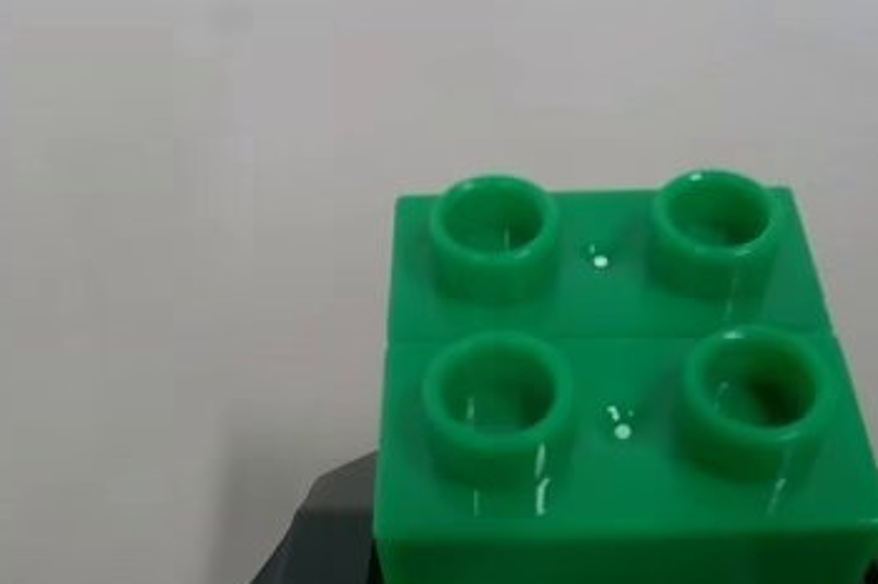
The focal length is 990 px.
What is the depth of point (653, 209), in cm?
7.7
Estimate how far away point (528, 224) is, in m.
0.080
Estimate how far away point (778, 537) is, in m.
0.065
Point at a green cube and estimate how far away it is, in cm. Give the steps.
Location: (630, 482)
Opposite edges: (380, 466), (868, 450)
Size in pixels = √((868 − 380)² + (466 − 450)²) = 488 px
Actual size ≈ 3.4 cm
Depth = focal length × actual size / size in pixels = 990 × 3.4 / 488 = 6.9 cm
